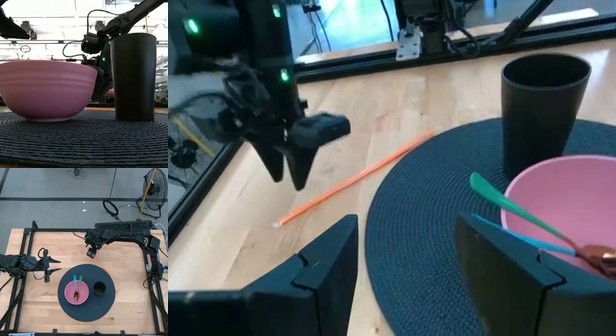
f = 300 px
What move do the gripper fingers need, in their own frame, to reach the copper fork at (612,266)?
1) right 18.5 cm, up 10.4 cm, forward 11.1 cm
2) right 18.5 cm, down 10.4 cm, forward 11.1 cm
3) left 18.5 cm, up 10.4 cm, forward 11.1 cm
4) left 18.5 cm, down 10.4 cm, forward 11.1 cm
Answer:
2
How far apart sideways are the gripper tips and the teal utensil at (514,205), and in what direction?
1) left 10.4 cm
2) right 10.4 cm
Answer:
2
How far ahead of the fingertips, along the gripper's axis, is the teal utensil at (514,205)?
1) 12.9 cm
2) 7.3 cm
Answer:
1
